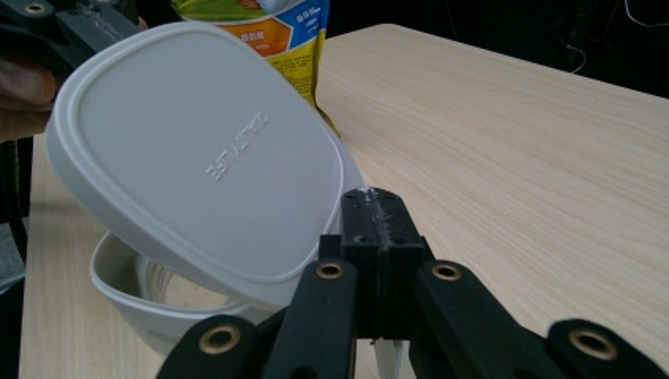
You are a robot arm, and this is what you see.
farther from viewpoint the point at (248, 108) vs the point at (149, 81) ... point at (248, 108)
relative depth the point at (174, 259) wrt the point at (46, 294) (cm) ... -16
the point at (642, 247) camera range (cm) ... 23
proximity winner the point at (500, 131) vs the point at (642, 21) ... point at (500, 131)
